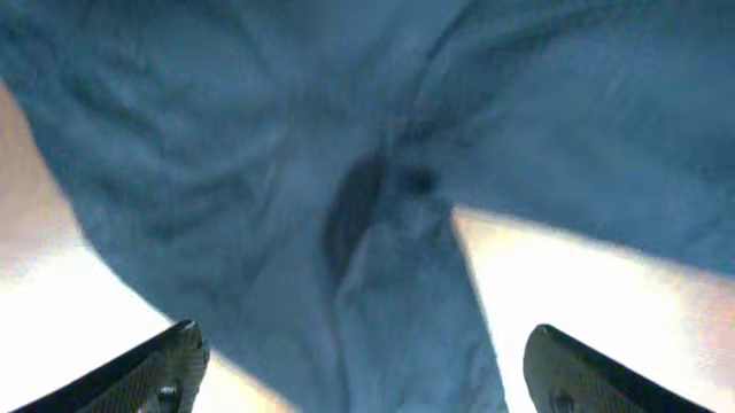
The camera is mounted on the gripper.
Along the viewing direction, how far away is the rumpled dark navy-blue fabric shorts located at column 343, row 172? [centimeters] approximately 27.5 cm
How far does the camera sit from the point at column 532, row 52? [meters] approximately 0.236 m
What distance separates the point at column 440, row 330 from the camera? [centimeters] approximately 29.0 cm
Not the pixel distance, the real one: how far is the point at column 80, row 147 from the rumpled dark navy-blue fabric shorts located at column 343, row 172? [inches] approximately 8.9 in
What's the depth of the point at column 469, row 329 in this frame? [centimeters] approximately 28.6 cm
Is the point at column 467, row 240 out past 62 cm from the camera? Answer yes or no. no
